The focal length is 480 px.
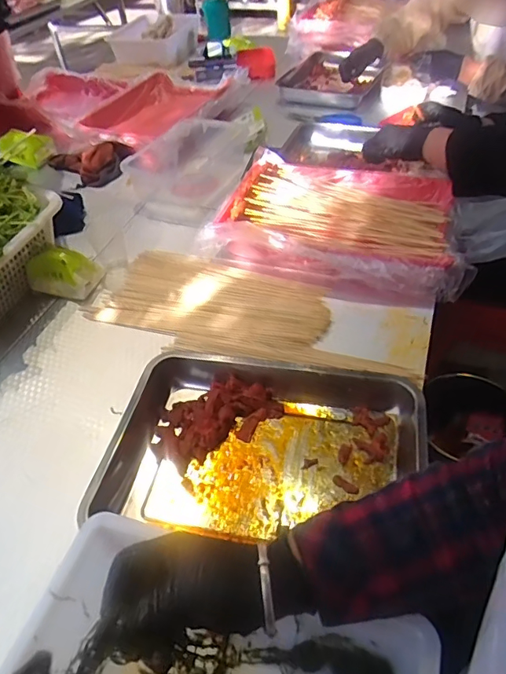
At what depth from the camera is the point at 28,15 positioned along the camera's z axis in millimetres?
2156

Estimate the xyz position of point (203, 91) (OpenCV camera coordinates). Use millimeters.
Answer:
(-136, -682, 1327)

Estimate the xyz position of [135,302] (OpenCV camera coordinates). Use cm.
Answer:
(-18.9, -5.6, 77.0)

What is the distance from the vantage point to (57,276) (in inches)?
31.11

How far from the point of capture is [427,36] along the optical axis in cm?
131.6

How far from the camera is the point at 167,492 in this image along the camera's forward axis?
549 millimetres

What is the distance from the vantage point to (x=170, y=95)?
1328 mm

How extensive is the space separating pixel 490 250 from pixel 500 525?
69.0 cm

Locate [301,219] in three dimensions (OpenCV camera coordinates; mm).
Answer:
(85, -206, 838)

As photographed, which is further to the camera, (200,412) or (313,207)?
(313,207)

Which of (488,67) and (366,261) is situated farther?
(488,67)

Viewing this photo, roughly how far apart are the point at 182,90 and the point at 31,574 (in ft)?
4.120

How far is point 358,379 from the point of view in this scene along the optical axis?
59.8cm

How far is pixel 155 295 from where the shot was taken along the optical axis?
77.7 cm

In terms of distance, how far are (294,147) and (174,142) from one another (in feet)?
0.882

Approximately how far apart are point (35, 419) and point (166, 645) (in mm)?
402

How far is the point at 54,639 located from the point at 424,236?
728mm

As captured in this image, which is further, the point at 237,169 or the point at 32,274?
the point at 237,169

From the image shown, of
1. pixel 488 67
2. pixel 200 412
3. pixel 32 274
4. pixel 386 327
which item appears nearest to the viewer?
pixel 200 412

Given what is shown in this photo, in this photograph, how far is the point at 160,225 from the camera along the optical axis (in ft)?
3.118

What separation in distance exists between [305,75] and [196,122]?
0.589m

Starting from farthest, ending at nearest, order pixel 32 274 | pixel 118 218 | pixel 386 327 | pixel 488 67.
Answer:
pixel 488 67 > pixel 118 218 > pixel 32 274 > pixel 386 327

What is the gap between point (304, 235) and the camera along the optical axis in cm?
81.1
